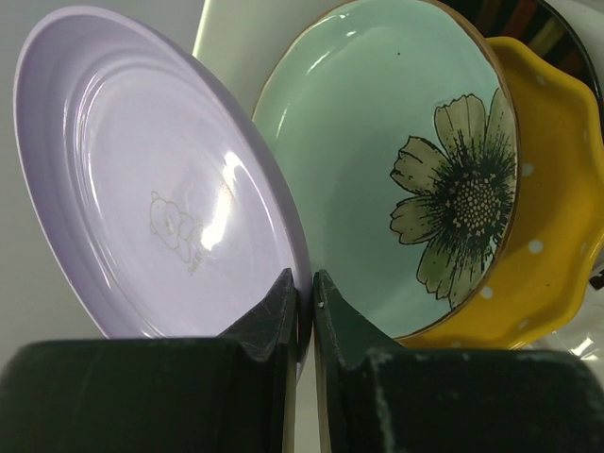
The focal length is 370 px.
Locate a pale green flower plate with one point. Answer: (377,160)
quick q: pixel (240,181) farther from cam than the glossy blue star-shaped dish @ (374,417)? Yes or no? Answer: I can't spot any glossy blue star-shaped dish.
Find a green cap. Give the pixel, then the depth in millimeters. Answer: I can't see the green cap here.
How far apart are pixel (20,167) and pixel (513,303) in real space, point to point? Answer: Approximately 410 mm.
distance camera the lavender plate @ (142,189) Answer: Roughly 193 mm.
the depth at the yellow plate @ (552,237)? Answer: Maybe 185 mm.
